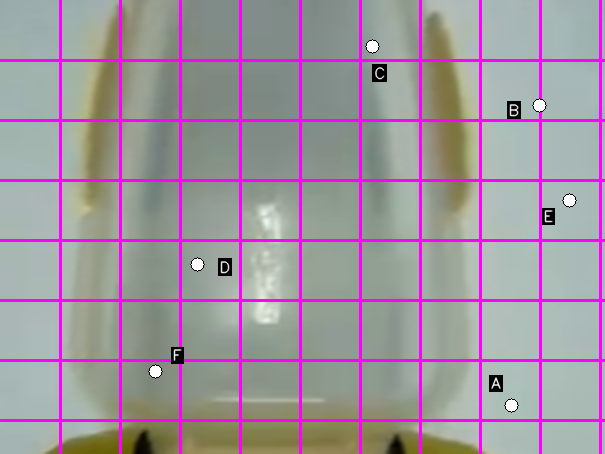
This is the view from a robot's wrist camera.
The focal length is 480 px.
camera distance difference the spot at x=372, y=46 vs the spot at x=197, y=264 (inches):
1.2
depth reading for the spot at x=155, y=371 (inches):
6.4
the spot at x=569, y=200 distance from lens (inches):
9.4
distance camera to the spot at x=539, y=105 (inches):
9.9
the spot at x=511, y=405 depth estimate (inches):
8.2
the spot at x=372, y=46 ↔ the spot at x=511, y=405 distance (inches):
7.0
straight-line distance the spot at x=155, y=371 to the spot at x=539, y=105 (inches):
9.6
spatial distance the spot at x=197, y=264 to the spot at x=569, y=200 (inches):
7.9
